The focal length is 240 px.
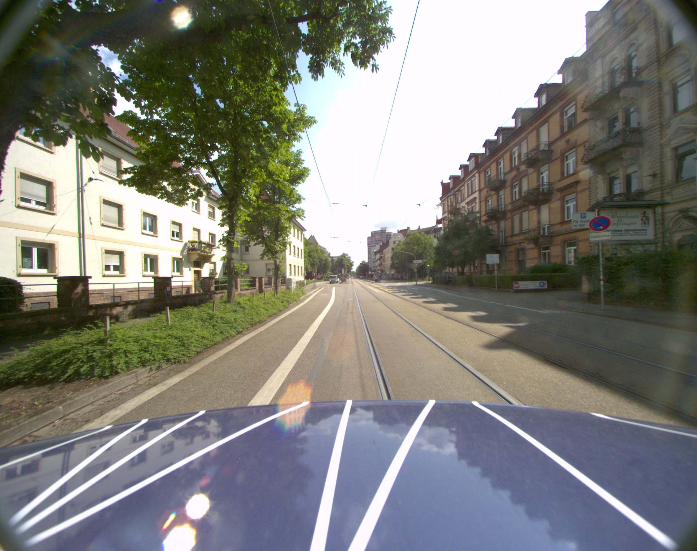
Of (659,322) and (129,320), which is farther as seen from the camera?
(129,320)

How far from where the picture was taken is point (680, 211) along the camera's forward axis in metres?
13.0

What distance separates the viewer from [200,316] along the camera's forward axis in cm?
763

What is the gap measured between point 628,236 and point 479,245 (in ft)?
51.5

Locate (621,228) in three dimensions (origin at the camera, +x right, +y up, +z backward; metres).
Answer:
(12.89, 2.38, -11.60)

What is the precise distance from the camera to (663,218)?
13631mm

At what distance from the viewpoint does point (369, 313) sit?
442 inches

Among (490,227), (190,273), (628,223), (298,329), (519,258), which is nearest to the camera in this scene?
(298,329)

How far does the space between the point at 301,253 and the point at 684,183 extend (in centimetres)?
3872

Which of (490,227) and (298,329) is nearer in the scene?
(298,329)

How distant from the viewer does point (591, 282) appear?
38.3 feet

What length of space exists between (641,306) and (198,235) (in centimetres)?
3005

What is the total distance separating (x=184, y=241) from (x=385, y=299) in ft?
59.3

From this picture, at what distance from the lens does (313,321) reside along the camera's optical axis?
9.44 metres

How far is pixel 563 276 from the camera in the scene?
1779cm

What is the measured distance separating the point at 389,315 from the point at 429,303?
16.0ft

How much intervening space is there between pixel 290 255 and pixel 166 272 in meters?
16.4

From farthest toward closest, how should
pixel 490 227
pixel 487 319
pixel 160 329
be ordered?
pixel 490 227 → pixel 487 319 → pixel 160 329

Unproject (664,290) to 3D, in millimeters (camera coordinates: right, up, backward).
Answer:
(11512, -461, -8972)

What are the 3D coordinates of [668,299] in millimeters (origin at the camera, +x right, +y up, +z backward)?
(11555, -766, -8872)

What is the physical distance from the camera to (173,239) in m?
19.8

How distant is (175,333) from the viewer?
18.3 ft
